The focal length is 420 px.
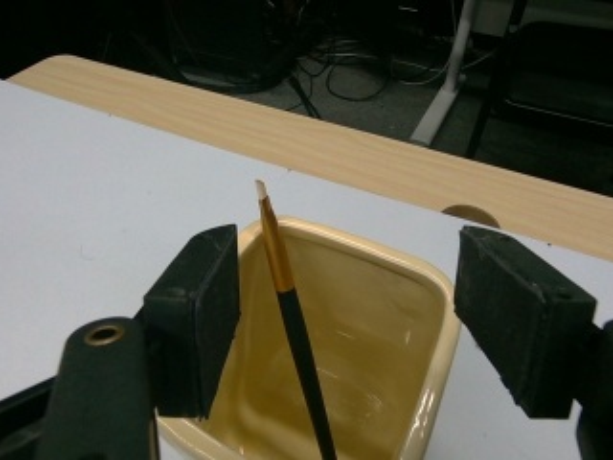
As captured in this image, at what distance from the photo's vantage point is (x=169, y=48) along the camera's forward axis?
1.520m

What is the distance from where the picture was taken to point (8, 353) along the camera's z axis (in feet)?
0.800

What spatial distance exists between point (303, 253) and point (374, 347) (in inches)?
2.26

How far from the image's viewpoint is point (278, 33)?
167.2 centimetres

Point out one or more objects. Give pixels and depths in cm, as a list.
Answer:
- cup (407,288): 14.9 cm
- brush (292,317): 15.1 cm

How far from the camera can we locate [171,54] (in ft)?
5.014

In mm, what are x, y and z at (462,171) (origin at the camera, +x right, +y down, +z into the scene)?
(141, -53, 372)

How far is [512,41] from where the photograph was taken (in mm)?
846

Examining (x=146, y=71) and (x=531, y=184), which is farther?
(x=146, y=71)

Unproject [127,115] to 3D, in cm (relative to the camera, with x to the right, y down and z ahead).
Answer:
(-19.1, -12.2, 44.5)

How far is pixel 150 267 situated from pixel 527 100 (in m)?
0.843

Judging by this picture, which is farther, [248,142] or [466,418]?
[248,142]

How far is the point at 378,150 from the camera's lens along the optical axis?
39.6cm

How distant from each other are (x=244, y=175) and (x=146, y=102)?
19.7cm

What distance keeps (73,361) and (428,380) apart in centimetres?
9.0

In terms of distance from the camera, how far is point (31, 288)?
275 mm

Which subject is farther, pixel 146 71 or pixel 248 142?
pixel 146 71

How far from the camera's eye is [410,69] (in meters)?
1.769
